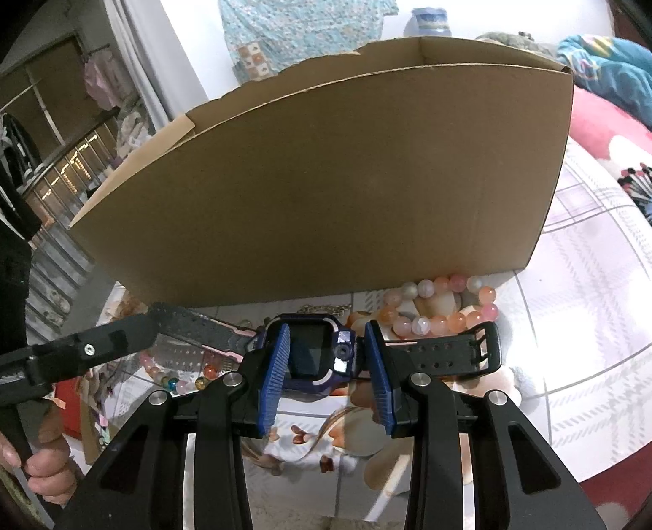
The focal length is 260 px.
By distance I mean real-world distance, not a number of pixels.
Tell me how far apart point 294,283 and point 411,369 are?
0.083 metres

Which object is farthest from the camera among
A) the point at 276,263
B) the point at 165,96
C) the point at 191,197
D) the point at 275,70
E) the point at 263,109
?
the point at 275,70

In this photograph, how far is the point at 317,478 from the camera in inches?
3.53

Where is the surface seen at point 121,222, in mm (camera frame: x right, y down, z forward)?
(-113, -24, 109)

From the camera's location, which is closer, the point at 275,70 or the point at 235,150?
the point at 235,150

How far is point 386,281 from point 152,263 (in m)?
0.144

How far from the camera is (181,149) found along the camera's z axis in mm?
76

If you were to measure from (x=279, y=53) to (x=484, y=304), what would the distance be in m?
2.222

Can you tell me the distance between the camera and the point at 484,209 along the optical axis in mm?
91

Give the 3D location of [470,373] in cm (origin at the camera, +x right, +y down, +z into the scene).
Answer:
(6.4, 4.8, 9.6)

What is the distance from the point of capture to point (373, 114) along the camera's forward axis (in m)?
0.067

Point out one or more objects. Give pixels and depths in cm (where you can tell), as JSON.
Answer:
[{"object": "strap", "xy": [457, 350], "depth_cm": 10.1}, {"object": "open cardboard box", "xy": [322, 194], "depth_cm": 9.3}, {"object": "counter", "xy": [575, 329]}, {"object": "peach-and-white bead bracelet", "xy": [440, 308]}, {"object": "smartwatch", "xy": [318, 350], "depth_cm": 11.8}]

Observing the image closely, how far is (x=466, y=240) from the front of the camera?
106mm

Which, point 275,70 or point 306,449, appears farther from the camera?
point 275,70

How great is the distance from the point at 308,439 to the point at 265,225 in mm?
102

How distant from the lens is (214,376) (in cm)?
13.7

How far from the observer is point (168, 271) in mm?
144

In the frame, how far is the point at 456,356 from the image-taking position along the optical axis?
10.0 cm
